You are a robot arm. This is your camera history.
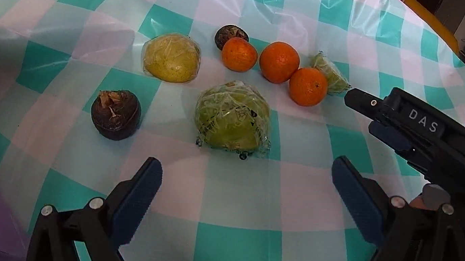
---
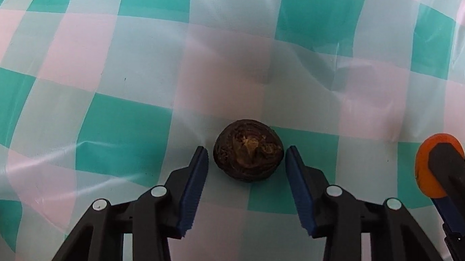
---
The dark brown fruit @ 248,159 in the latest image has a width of 3.7 centimeters.
